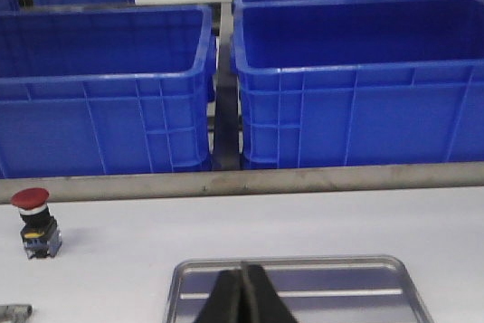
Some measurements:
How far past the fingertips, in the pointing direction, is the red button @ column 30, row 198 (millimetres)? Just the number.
343
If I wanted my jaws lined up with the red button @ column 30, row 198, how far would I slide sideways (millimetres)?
223 to the left
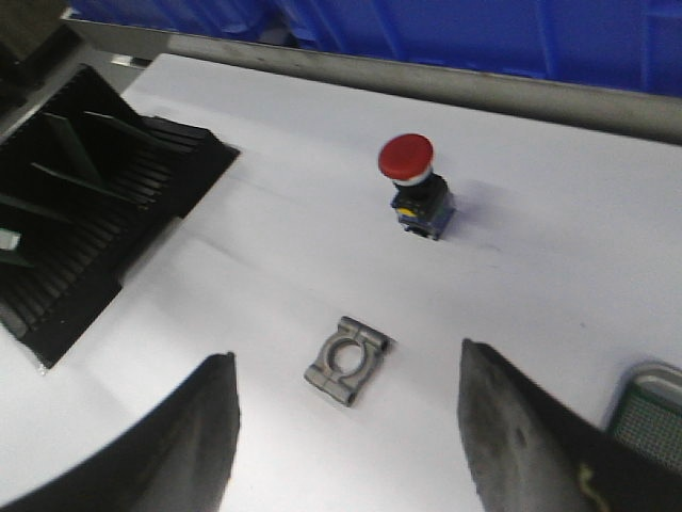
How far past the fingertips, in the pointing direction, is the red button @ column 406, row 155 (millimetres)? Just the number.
248
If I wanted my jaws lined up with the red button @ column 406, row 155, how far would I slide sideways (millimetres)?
41 to the right
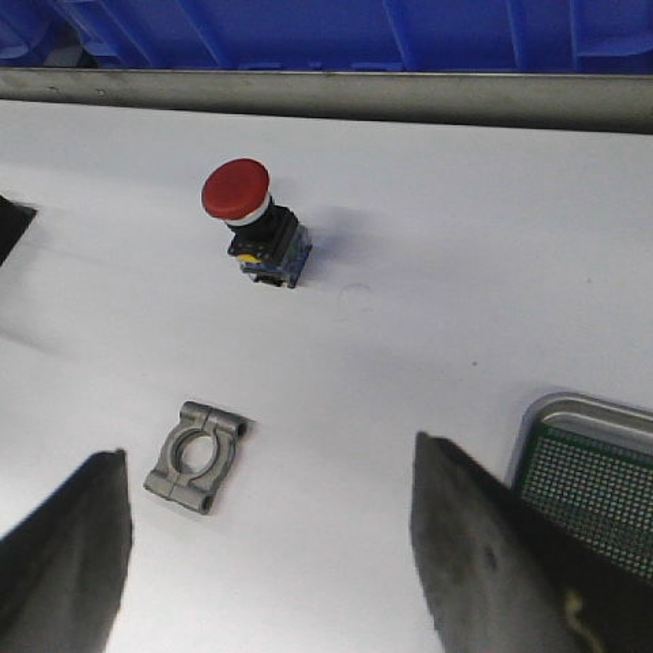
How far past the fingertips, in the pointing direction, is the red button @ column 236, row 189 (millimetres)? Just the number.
248
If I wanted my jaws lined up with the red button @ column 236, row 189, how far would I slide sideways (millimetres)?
16 to the left
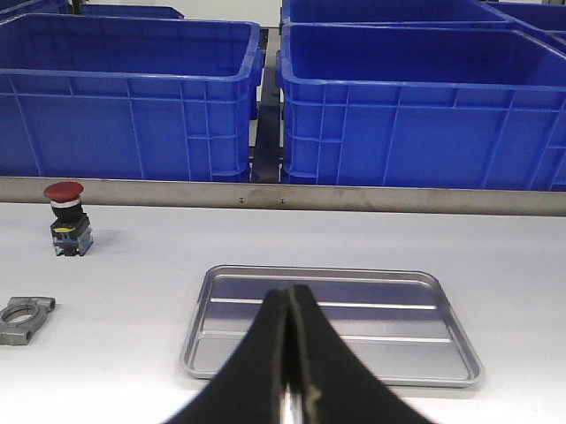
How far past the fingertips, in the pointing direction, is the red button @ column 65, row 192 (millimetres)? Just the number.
334
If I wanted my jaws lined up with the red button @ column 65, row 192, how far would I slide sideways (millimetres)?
230 to the left
